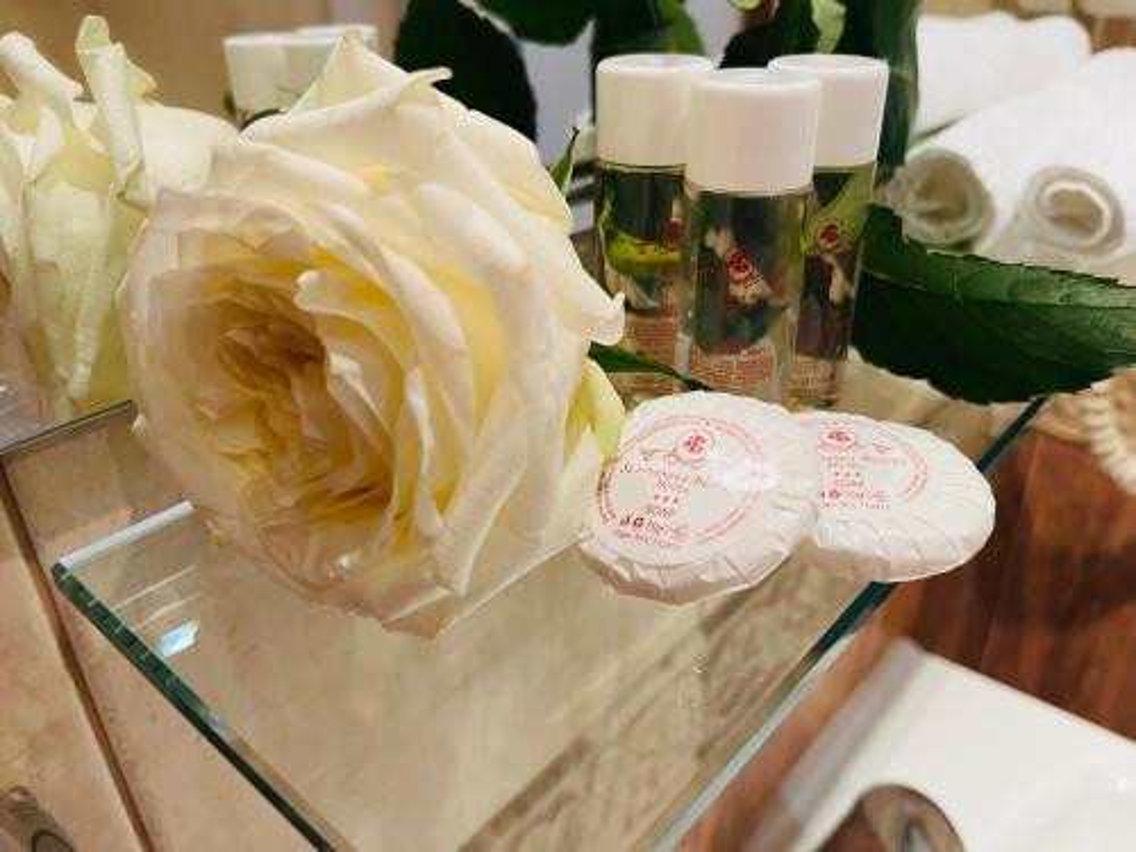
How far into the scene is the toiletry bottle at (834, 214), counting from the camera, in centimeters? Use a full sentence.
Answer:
The camera is separated from the toiletry bottle at (834, 214) by 37.3 centimetres.
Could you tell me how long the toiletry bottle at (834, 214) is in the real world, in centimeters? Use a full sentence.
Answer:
From one end to the other, the toiletry bottle at (834, 214) is roughly 8.4 centimetres.
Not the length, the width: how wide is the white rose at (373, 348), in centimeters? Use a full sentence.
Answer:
The breadth of the white rose at (373, 348) is about 9.7 centimetres.
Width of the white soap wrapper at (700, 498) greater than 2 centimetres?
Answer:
Yes
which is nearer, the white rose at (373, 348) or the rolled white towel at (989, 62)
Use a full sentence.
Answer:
Weighing the white rose at (373, 348) against the rolled white towel at (989, 62) for camera distance, the nearer is the white rose.
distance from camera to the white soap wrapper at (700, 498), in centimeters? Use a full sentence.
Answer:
The distance from the camera to the white soap wrapper at (700, 498) is 32.2 centimetres.
